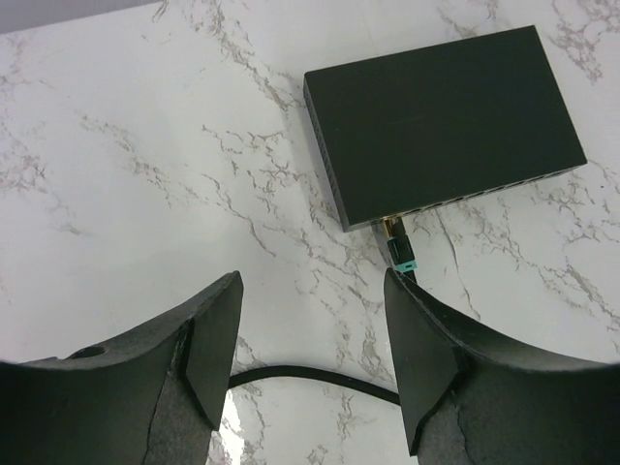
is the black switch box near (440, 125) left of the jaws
no
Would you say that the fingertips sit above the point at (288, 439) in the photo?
yes
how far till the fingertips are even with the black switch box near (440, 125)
about 11.9 cm
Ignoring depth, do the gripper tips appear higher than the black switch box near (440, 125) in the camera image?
no
